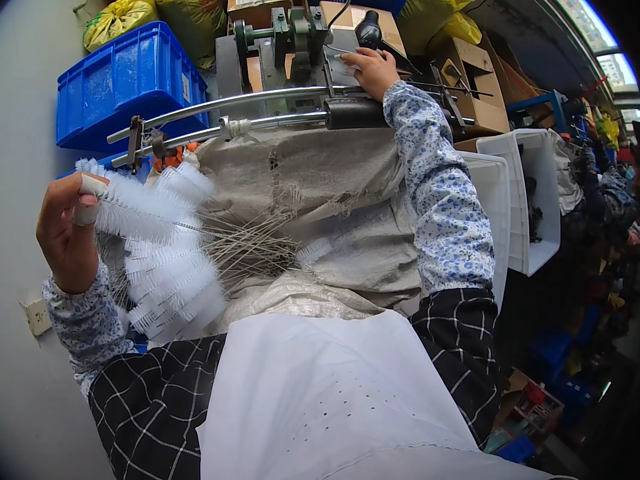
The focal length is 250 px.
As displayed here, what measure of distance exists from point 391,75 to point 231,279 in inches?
17.43

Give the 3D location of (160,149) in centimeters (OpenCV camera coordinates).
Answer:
(-22.8, -13.4, 28.3)

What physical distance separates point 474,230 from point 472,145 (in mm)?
893

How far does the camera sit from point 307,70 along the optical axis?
1.193ft

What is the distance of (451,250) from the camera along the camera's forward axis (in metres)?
0.252

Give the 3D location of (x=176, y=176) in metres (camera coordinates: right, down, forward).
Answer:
(-0.200, -0.092, 0.295)

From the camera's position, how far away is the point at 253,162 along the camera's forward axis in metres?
0.419

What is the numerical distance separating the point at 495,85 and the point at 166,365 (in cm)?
164.1

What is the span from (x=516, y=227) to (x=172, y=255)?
3.627 ft

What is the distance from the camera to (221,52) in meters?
0.381

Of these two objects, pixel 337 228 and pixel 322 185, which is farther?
pixel 337 228

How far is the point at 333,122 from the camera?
12.71 inches

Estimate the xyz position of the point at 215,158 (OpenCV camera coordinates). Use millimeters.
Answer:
(-189, -151, 402)

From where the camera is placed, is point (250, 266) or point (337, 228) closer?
point (250, 266)

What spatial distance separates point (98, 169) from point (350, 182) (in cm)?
62.6

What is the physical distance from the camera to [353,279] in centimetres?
46.4

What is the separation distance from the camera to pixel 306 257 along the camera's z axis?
0.496 metres

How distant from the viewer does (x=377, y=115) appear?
1.078ft

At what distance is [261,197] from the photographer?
43.2 centimetres

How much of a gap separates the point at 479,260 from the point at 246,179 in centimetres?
39.0
